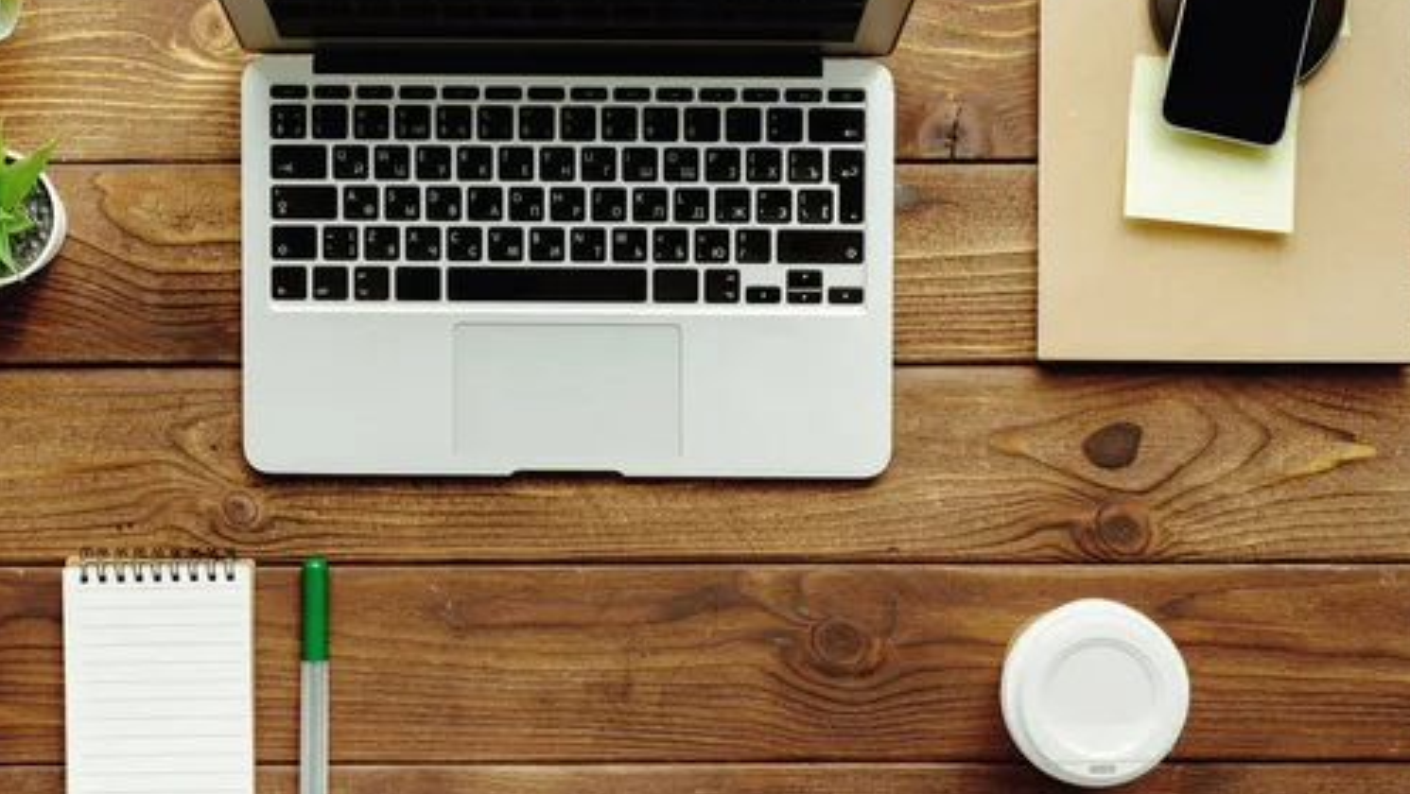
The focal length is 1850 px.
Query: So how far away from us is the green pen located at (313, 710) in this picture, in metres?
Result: 0.879
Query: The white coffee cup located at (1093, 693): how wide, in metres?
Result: 0.086
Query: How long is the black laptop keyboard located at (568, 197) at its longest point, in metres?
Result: 0.276
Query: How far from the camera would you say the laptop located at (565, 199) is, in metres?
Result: 0.865
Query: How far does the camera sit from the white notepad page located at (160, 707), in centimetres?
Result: 87.4
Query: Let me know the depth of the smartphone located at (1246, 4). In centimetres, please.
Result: 86.2
